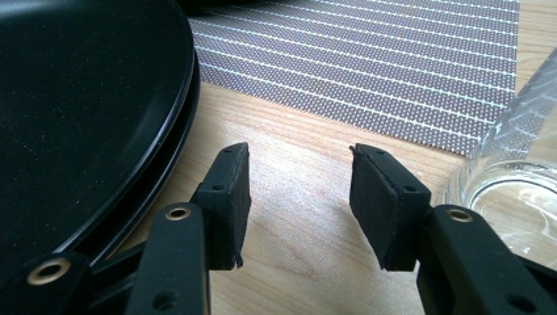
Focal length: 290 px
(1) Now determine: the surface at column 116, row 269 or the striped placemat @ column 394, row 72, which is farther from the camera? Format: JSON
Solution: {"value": "striped placemat @ column 394, row 72"}
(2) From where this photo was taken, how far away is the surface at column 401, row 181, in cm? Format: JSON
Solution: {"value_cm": 7.1}
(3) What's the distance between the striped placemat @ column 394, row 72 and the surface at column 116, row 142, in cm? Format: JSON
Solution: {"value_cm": 14.3}
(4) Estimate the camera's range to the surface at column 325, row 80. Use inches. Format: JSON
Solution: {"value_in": 6.2}
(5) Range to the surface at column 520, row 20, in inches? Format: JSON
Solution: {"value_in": 6.8}
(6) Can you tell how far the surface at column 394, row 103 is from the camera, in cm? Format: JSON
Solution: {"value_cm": 14.4}
